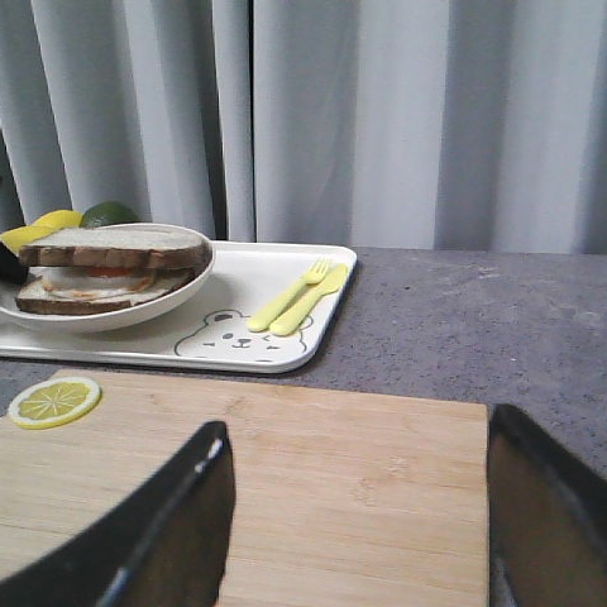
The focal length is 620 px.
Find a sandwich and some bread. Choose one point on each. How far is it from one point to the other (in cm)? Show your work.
Sandwich: pixel (87, 271), depth ≈ 57.0 cm
Bread: pixel (76, 247), depth ≈ 54.7 cm
Difference across the image ≈ 2.0 cm
Depth difference = 57.0 − 54.7 = 2.3 cm
Total distance = √(difference across the image² + depth difference²) = √(2.0² + 2.3²) = 3.0 cm
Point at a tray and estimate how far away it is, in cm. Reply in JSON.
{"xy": [202, 334], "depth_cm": 55.6}
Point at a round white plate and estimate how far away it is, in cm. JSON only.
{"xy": [0, 294], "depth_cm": 54.2}
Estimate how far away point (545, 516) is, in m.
0.08
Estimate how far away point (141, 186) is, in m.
0.82
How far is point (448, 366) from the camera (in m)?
0.51
